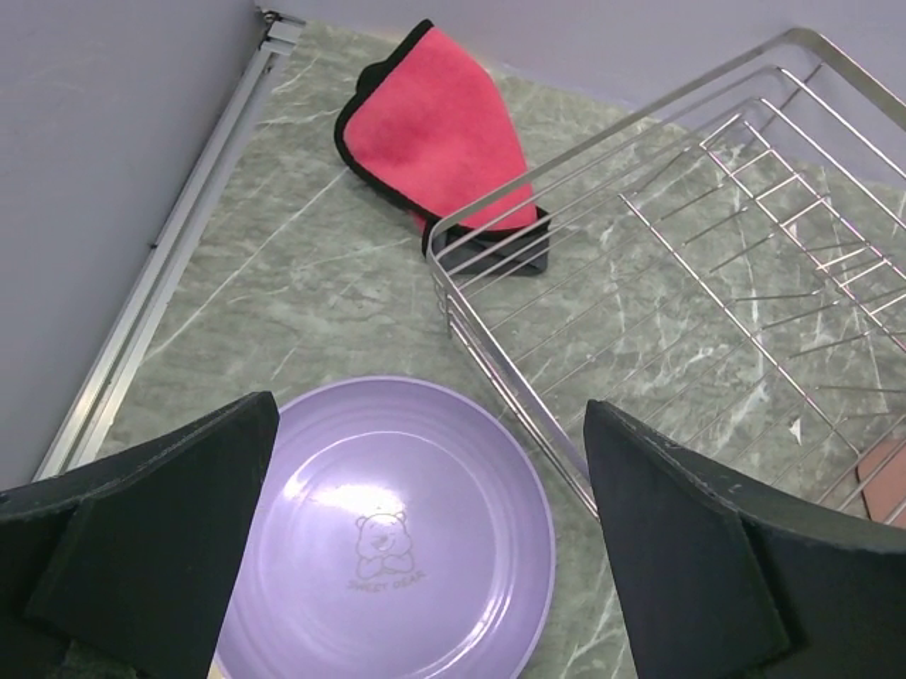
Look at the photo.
The Euclidean distance from the gripper fingertips to the lavender plate located at (398, 559) is 0.212 m.
